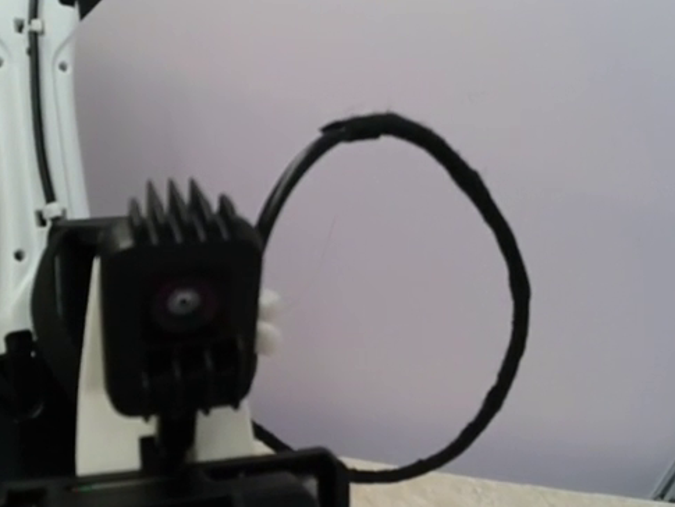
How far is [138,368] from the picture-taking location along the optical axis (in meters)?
0.149

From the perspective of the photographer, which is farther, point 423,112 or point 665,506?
point 665,506

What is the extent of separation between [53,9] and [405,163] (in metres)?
0.374

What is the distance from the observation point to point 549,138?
641mm

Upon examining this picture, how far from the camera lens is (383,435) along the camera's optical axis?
76.6 centimetres

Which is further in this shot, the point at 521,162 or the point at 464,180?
the point at 521,162

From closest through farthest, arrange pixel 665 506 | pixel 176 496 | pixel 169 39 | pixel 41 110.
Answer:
1. pixel 176 496
2. pixel 41 110
3. pixel 169 39
4. pixel 665 506

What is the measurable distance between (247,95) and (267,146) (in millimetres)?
49

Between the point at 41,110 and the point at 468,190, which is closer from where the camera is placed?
the point at 468,190

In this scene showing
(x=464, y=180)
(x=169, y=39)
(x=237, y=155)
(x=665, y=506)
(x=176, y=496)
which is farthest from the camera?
(x=665, y=506)

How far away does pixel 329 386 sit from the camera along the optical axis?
731 mm

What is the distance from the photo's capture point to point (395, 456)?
0.782 metres

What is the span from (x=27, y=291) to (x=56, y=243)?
0.069 meters

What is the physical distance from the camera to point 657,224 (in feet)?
2.276

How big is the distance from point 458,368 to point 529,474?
0.194 metres

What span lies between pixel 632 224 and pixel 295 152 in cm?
34.6

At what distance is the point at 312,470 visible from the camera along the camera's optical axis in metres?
0.199

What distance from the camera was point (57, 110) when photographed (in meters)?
0.319

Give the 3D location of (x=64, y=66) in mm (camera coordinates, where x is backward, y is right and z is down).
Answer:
(-328, -133, -92)

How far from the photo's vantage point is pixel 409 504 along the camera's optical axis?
663mm

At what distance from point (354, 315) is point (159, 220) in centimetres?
56.3

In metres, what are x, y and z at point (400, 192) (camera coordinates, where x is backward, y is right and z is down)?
(-0.648, 0.057, -0.055)

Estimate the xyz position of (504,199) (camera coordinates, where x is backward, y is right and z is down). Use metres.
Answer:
(-0.662, 0.157, -0.050)
